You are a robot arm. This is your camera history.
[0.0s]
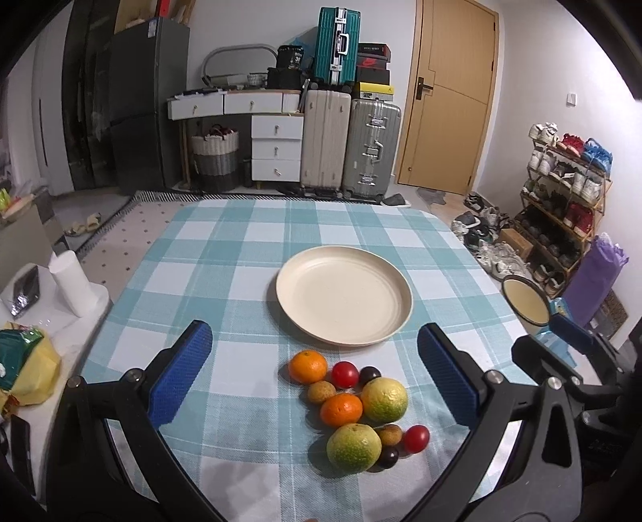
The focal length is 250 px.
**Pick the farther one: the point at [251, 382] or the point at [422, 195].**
The point at [422, 195]

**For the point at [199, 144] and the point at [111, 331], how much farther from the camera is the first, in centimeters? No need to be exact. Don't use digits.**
One hundred seventeen centimetres

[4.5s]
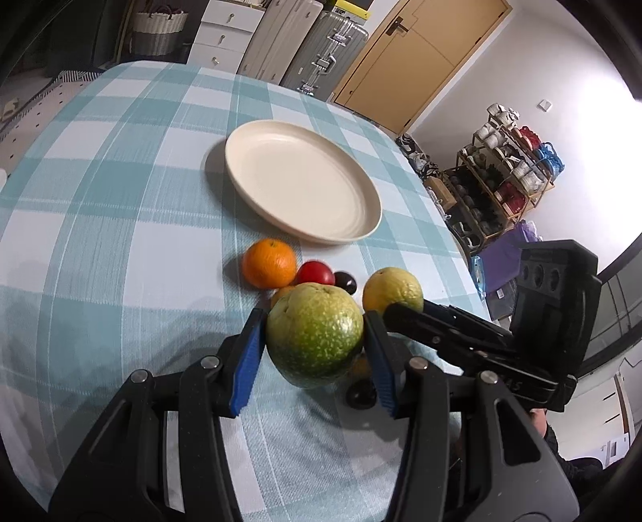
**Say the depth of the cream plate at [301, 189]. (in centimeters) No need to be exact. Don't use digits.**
Twenty-seven centimetres

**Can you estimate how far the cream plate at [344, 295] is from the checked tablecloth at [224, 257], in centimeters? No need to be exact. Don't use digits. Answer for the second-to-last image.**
Twenty-one centimetres

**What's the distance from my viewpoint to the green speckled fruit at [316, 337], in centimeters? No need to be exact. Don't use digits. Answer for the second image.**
Nine centimetres

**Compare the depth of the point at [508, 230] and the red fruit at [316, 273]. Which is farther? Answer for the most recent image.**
The point at [508, 230]

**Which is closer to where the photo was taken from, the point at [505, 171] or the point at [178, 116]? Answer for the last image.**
The point at [178, 116]

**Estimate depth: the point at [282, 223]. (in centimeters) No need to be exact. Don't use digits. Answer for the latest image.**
Twenty centimetres

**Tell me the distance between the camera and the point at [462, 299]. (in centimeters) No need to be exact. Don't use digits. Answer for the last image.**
Thirty-three centimetres

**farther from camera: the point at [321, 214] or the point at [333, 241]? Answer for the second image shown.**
The point at [321, 214]

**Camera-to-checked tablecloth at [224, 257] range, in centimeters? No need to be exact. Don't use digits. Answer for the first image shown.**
Forty centimetres

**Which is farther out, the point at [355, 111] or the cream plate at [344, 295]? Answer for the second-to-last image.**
The point at [355, 111]

